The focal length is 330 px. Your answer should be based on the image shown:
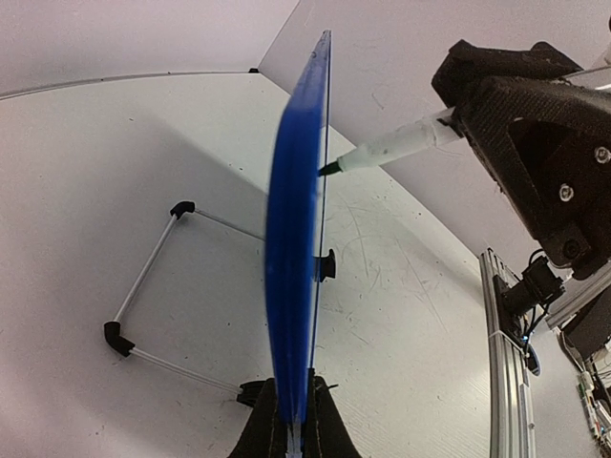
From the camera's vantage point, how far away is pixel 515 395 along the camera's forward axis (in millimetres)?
364

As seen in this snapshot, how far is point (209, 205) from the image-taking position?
1.101ft

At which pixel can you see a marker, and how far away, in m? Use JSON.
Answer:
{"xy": [391, 149], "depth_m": 0.089}

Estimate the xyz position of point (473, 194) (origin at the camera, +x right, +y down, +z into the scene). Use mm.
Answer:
(407, -67, 677)

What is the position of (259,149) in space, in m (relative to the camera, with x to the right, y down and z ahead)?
(-0.058, -0.112, 0.482)

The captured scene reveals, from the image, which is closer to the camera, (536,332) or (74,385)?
(74,385)

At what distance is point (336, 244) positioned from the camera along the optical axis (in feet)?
1.353

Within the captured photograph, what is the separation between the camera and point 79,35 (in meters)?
0.318

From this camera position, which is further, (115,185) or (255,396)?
(115,185)

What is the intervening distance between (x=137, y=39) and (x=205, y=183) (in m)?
0.290

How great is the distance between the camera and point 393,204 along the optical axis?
615 millimetres

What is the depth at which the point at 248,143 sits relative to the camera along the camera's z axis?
479mm

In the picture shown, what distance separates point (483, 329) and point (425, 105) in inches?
18.99

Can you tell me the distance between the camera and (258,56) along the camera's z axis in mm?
741

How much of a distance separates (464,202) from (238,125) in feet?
1.752

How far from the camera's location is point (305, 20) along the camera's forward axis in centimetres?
69.0

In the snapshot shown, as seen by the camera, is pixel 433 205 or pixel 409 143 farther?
pixel 433 205

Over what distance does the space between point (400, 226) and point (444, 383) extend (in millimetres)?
299
